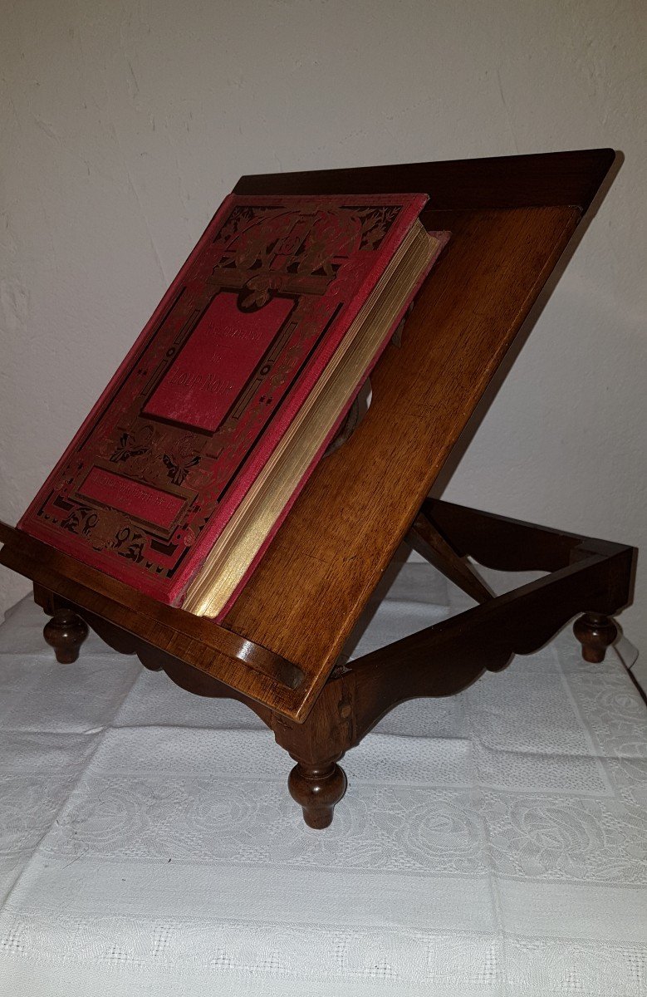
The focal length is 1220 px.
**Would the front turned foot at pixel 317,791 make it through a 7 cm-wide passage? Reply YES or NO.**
YES.

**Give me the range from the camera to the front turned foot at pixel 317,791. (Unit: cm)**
65.3 cm from the camera.

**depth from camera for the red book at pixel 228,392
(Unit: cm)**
It's about 68.3 cm away.

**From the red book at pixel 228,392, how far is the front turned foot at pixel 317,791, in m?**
roughly 0.224 m

